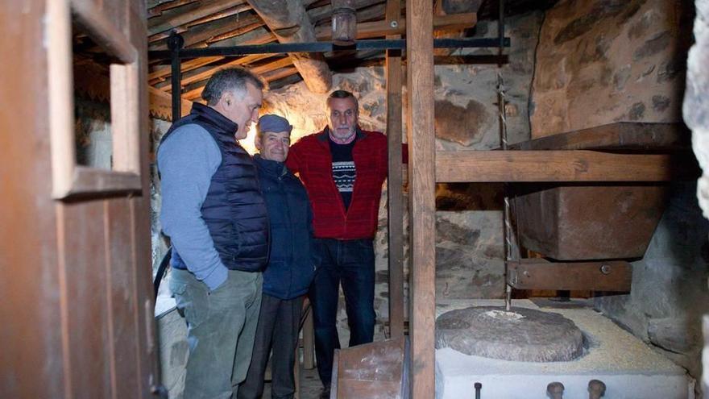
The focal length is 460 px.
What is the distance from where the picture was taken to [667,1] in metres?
1.67

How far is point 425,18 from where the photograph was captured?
52.5 inches

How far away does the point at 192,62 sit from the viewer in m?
2.44

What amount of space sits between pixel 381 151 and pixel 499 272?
4.42 ft

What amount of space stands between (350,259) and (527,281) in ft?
3.24

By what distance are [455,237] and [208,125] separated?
2.12m

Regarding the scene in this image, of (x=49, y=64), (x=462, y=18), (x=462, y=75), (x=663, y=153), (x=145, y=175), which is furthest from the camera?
(x=462, y=75)

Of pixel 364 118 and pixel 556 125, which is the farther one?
pixel 364 118

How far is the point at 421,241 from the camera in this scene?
136cm

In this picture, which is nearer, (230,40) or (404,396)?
(404,396)

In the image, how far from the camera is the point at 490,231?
323 cm

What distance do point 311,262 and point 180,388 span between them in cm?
87

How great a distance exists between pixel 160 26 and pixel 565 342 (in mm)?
2020

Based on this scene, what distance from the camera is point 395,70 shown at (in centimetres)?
256

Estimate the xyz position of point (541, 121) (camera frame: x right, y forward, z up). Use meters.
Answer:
(1.15, 2.85, 0.48)

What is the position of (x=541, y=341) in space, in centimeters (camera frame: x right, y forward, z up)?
(64, 158, -48)

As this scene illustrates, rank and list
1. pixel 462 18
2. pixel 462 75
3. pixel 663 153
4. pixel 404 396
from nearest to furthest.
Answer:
pixel 663 153 → pixel 404 396 → pixel 462 18 → pixel 462 75

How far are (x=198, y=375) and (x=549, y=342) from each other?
3.90ft

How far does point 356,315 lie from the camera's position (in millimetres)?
2498

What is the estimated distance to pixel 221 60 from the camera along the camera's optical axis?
8.38 feet

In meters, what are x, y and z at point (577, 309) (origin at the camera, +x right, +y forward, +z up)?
(1.03, 2.15, -0.51)

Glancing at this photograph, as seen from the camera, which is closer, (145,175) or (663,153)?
(145,175)

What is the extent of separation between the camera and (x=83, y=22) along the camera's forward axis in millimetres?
610
